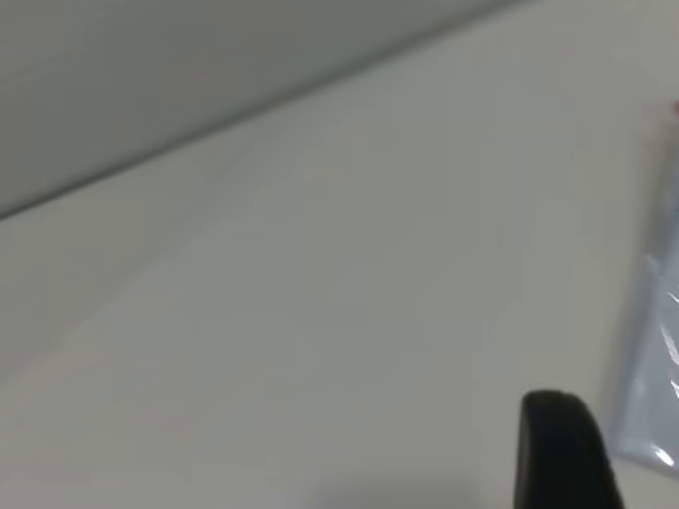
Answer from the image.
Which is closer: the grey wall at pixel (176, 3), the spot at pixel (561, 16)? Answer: the grey wall at pixel (176, 3)
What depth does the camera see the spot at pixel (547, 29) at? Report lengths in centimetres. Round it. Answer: roughly 68cm
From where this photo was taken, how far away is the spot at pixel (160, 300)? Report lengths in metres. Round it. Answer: roughly 0.66m
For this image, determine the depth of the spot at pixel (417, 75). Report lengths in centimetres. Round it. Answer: roughly 68cm
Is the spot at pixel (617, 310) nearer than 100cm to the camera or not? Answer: yes
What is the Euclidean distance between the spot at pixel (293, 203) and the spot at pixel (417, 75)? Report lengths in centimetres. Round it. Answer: roughly 13cm
